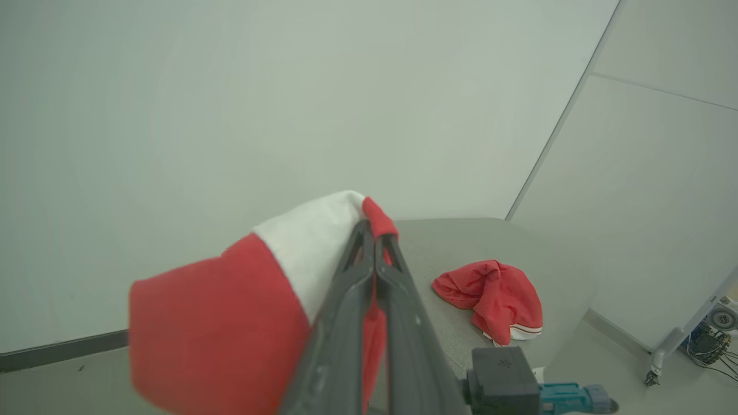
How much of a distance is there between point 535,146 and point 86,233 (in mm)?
1665

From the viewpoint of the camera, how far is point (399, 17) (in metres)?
0.619

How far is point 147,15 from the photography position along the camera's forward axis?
383mm

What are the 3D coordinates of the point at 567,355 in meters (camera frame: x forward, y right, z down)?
(1.098, 0.797, 0.545)

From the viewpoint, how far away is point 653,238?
113.3 cm

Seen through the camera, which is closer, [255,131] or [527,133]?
[255,131]

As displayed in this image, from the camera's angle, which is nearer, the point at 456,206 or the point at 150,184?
the point at 150,184

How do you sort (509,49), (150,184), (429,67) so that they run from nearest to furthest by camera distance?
(150,184) < (429,67) < (509,49)

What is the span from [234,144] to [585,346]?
154.2cm

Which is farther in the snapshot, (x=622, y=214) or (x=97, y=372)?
(x=622, y=214)

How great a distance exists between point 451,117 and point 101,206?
2.954 ft

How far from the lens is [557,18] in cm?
97.1

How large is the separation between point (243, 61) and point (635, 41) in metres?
1.486

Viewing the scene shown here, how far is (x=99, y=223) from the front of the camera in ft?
1.558

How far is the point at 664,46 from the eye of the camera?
3.281ft

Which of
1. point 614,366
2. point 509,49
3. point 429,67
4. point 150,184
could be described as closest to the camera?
point 150,184

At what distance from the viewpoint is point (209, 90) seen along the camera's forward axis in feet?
1.576

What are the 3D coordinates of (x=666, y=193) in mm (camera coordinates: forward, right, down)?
(1078, 1204, -110)

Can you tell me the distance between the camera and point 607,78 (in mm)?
1139

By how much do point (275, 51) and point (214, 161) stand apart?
0.239 m

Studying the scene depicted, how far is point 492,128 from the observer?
3.530 ft

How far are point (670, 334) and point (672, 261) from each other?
1.155 feet

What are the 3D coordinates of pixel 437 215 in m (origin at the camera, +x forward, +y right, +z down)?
(1.150, 0.279, -0.023)
